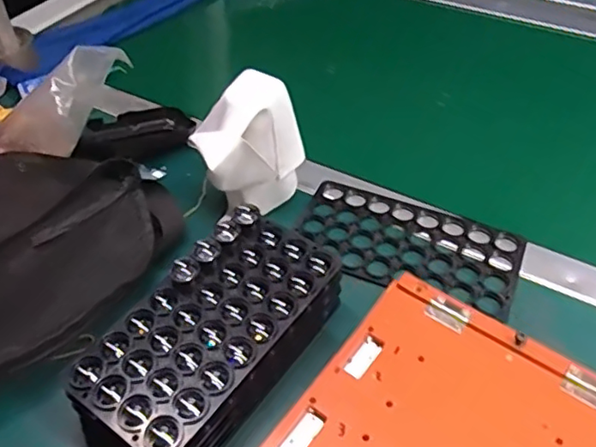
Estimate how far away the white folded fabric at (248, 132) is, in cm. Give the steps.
Endpoints: (260, 71), (261, 214)
Physical size ~ 13.0 cm
Apparent size = sqrt((261 - 260)**2 + (214 - 71)**2) = 143 px
Focal length ~ 590 px
Depth = focal length * physical size / apparent size = 590 * 13.0 / 143 = 53.6 cm
